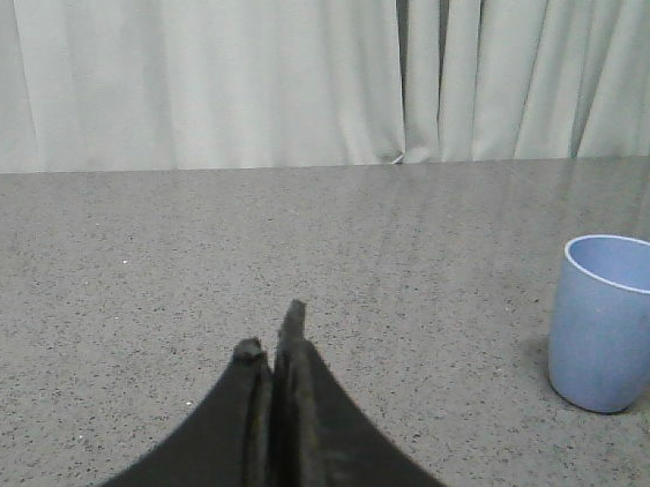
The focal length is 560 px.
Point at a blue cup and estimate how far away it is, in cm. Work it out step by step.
Location: (599, 329)
Edge pixels: (599, 235), (599, 411)
Size in pixels = 411 - 235 = 176 px
Actual size ≈ 12.0 cm
Distance = focal length · actual size / size in pixels = 560 · 12.0 / 176 = 38.2 cm
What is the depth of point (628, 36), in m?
0.819
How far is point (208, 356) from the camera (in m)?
0.442
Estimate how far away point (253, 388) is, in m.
0.097
